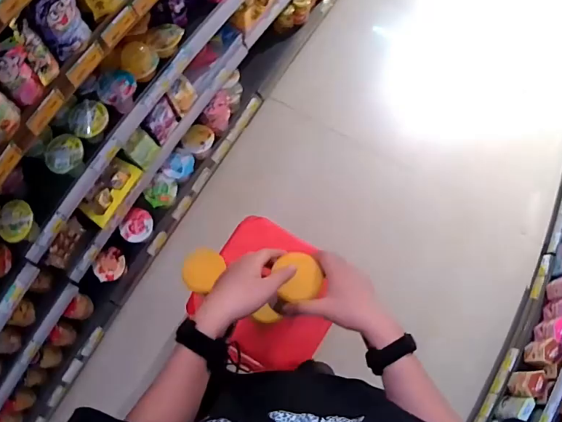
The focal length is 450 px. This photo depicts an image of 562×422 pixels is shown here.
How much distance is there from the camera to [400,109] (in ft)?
7.641

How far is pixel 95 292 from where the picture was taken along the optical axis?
1.273 metres

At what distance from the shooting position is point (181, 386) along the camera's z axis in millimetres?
417

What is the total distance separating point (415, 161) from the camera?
199.8 cm

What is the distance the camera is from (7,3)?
47.8cm

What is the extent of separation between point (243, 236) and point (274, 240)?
7.2 centimetres

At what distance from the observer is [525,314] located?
138.0 centimetres

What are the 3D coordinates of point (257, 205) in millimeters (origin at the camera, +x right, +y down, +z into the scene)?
(-111, -26, 2164)

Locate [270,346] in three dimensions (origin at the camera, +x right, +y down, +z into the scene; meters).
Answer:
(-0.021, 0.313, 0.998)

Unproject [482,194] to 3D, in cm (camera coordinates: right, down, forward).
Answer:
(84.9, -5.0, 174.9)

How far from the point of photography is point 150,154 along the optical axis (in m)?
1.163

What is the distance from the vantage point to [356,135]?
2.200 metres

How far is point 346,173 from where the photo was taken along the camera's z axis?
212.6 centimetres
